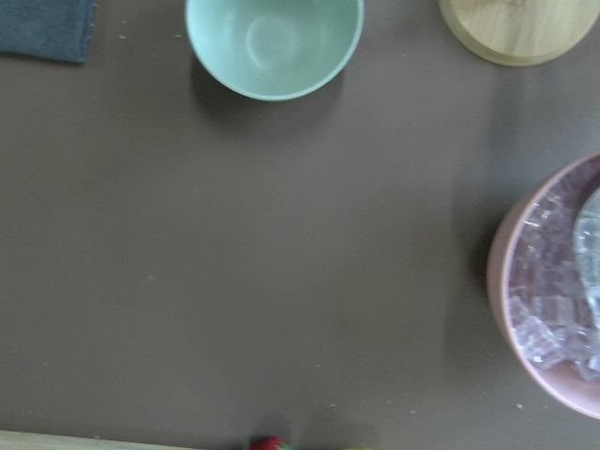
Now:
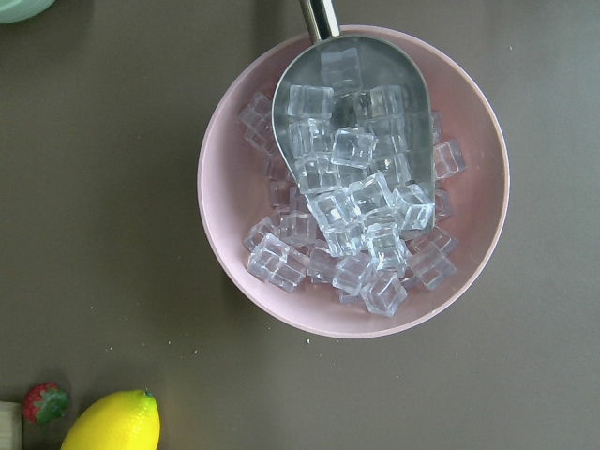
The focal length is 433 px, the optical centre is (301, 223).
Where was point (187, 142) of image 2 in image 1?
[418, 213]
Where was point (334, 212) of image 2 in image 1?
out of view
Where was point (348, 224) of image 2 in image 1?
out of view
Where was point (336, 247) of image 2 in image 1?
out of view
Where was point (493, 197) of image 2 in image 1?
out of view
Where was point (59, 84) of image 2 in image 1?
[301, 151]
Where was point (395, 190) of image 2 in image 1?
out of view
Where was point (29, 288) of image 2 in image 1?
[258, 343]
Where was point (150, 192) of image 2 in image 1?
[380, 258]
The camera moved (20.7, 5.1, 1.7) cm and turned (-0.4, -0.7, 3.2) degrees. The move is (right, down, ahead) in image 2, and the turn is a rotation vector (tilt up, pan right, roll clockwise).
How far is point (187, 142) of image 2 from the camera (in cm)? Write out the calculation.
In image 1: (418, 213)
Lens distortion: small
Corrected for the turn = (418, 213) rotated by (0.4, 0.7, -3.2) degrees = (423, 203)
Disparity in x = 423 - 187 = 236 px
Pixels from centre = 423 - 301 = 122 px
Depth = (focal length * move right - pixels from centre * move ahead) / disparity = (433 * 20.7 - 122 * 1.7) / 236 = (8963.1 - 207.4) / 236 = 8755.7 / 236 = 37.1 cm
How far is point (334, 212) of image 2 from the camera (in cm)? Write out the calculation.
In image 1: out of view, so can't triangulate
Depth ~ 28.6 cm
